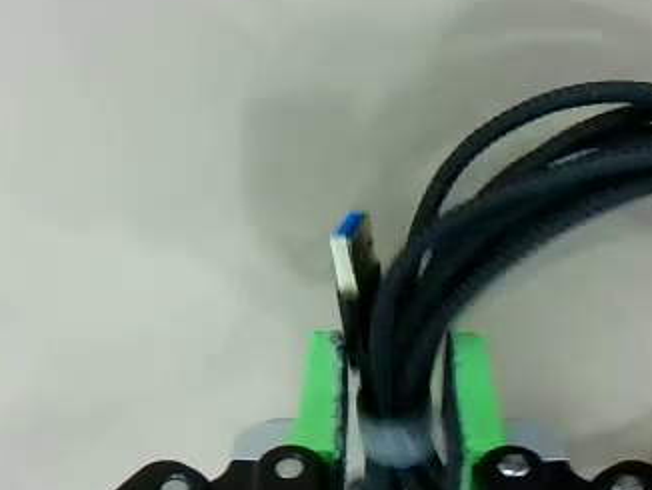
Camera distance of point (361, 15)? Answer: I'd estimate 0.147 m.
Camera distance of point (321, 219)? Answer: I'd estimate 0.167 m.
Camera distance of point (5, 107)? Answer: I'd estimate 0.167 m.
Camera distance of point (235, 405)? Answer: I'd estimate 0.192 m.
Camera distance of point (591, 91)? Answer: I'd estimate 0.137 m.
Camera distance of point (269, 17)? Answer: I'd estimate 0.150 m.
